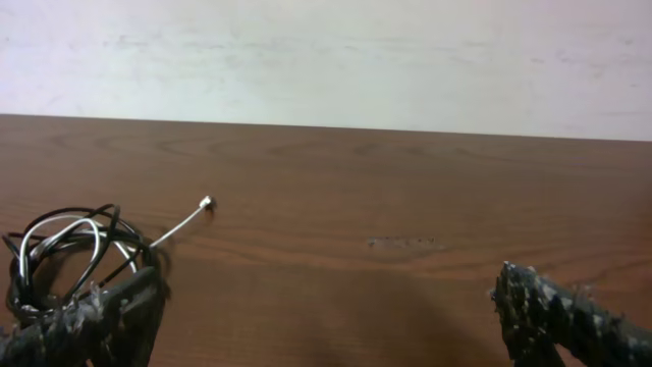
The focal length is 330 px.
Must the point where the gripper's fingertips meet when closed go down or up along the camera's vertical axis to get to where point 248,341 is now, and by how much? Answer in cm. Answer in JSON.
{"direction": "down", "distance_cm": 9.0}

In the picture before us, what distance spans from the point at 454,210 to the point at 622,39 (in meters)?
0.40

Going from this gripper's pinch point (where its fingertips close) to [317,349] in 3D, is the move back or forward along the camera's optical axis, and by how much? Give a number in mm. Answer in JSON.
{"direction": "forward", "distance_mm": 158}

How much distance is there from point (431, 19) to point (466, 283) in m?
0.40

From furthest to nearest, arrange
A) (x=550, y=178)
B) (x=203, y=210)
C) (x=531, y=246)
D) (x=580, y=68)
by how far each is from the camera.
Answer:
(x=580, y=68) > (x=550, y=178) > (x=203, y=210) > (x=531, y=246)

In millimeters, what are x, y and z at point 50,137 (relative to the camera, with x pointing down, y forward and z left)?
(-80, 580, 483)

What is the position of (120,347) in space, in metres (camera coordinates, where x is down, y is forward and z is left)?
(0.038, 0.076, 0.047)

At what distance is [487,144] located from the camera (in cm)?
55.8

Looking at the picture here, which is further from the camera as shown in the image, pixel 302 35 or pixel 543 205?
pixel 302 35

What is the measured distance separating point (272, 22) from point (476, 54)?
1.087 feet

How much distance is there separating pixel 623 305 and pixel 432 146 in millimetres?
323

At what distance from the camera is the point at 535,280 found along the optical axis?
0.08m

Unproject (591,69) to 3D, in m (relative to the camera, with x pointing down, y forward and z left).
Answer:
(-0.178, 0.520, -0.427)

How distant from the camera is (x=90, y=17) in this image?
0.56 metres

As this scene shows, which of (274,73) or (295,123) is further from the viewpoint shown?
(295,123)

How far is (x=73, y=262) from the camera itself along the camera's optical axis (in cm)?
32.8

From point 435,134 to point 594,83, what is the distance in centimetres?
25.7

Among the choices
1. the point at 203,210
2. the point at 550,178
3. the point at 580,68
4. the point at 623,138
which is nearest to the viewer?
the point at 203,210

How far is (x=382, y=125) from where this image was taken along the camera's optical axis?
603 mm

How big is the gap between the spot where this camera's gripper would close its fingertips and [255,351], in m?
0.19

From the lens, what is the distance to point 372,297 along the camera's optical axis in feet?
0.96

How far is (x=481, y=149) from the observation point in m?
0.54

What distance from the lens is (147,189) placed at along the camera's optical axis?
0.44 meters

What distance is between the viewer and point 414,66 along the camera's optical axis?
1.789 feet

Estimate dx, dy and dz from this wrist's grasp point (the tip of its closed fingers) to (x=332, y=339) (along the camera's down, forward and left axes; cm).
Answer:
(8.9, 16.5, -0.8)

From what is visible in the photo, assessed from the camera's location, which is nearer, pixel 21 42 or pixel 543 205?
pixel 543 205

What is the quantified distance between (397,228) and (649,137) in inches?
20.87
